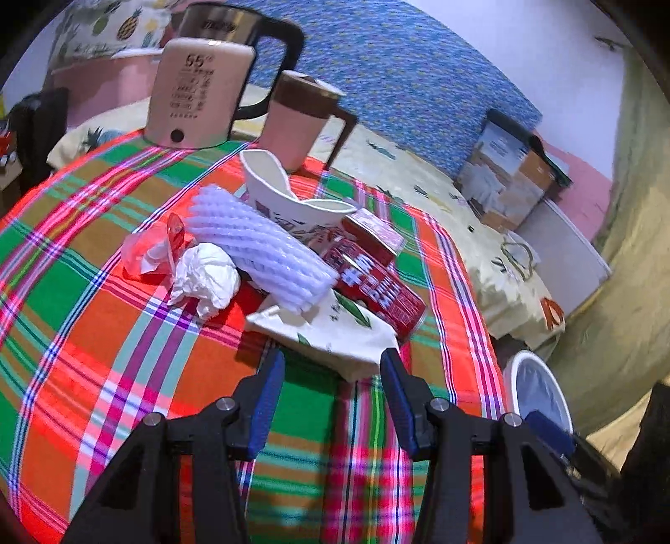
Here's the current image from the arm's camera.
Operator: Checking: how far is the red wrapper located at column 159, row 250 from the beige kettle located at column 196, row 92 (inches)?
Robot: 9.5 inches
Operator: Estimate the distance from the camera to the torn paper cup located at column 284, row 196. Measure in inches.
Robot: 5.7 inches
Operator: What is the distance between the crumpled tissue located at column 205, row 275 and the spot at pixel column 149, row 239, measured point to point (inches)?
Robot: 3.0 inches
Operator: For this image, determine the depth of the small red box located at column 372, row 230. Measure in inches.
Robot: 8.3 inches
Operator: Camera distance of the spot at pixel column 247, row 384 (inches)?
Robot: 3.5 inches
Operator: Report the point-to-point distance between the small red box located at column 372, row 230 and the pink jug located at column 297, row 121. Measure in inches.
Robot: 7.3 inches
